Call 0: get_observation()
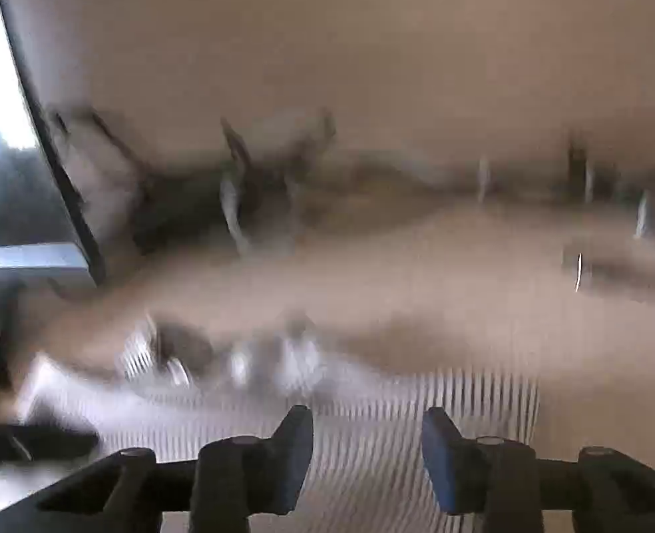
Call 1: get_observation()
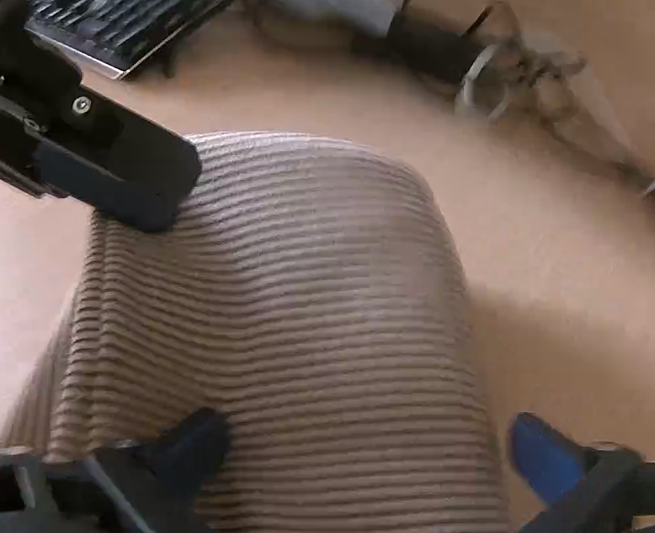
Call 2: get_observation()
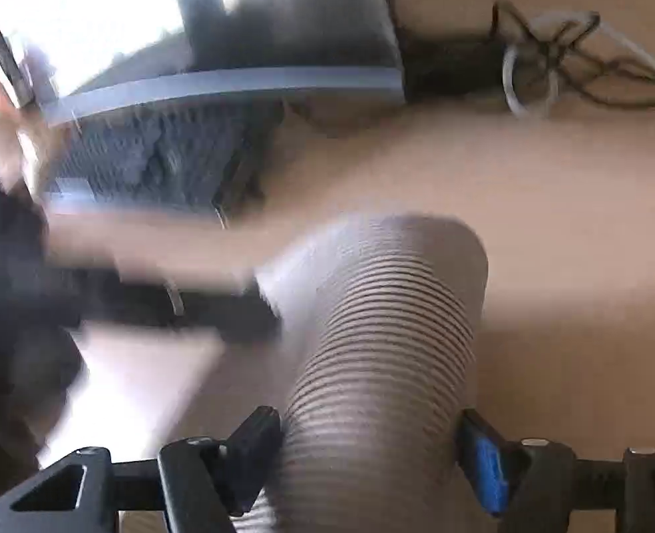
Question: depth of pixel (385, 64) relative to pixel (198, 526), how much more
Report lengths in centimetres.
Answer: 23.3

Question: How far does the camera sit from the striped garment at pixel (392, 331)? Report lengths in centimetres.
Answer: 13.0

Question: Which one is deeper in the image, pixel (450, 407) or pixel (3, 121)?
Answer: pixel (3, 121)

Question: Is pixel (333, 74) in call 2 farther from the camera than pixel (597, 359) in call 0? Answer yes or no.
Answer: yes

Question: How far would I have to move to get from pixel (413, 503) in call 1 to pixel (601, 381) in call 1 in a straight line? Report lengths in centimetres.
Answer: 19.1

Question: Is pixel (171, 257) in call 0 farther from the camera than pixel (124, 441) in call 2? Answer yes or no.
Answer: yes

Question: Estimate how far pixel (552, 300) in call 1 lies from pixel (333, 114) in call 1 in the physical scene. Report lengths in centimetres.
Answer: 21.4

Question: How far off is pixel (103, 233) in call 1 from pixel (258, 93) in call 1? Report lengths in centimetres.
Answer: 28.1

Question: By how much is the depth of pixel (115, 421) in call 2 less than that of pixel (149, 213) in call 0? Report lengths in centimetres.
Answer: 6.5

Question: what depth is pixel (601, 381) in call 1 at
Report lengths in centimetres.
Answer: 24.2

